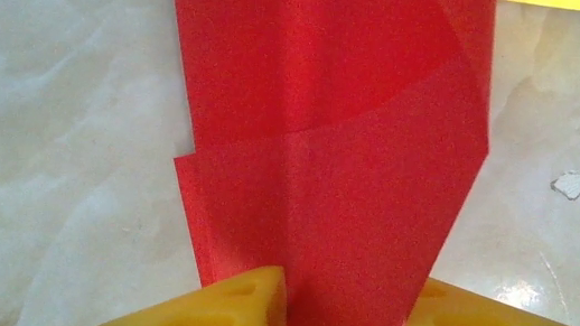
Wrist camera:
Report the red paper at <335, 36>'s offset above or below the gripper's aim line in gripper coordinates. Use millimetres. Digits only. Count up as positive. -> 46
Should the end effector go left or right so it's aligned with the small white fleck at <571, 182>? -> right
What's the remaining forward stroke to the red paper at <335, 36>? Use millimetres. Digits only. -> 33
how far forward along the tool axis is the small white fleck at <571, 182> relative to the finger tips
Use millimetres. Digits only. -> 30
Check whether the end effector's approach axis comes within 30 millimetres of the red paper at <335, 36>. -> Nope.
